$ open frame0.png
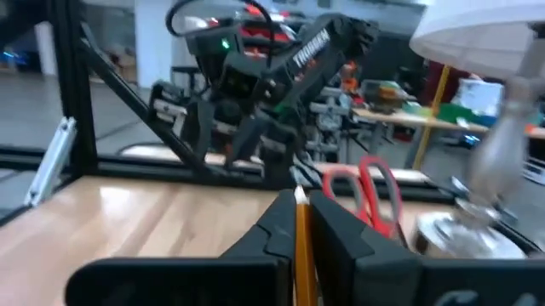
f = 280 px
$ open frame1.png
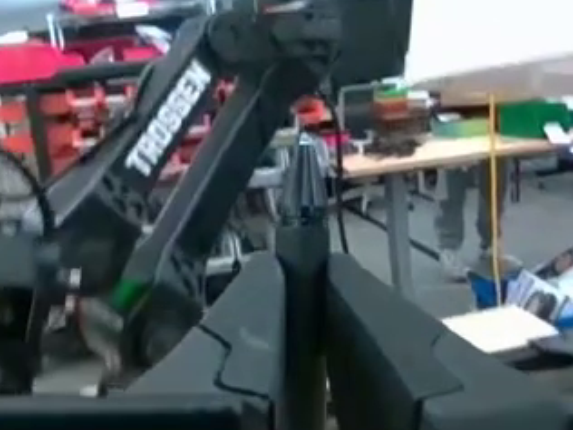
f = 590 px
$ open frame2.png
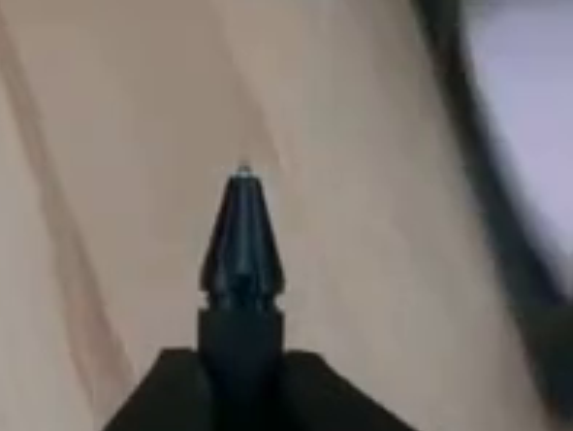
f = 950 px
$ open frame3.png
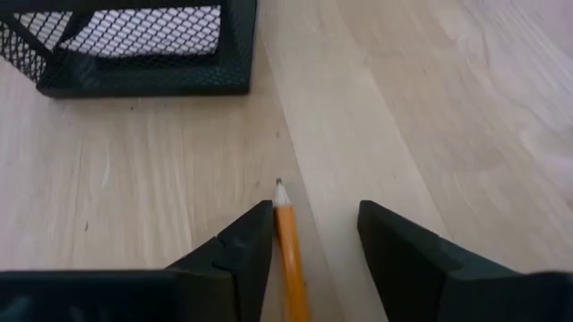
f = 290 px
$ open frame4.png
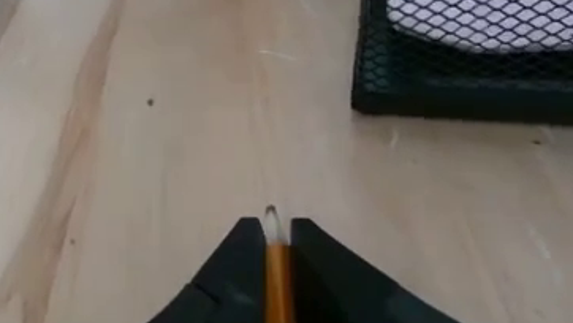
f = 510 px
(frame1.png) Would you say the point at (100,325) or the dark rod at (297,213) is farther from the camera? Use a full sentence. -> Given the point at (100,325) and the dark rod at (297,213), the farther one from the lens is the point at (100,325).
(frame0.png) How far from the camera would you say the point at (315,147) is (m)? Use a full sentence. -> The point at (315,147) has a depth from the camera of 2.19m.
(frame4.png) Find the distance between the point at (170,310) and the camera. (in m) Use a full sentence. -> Relative to the camera, the point at (170,310) sits at a depth of 0.07m.
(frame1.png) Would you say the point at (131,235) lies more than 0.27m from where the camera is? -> yes
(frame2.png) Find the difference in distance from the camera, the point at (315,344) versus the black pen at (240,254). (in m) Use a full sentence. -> Measured from the camera, the point at (315,344) sits behind the black pen at (240,254) by 0.08m.
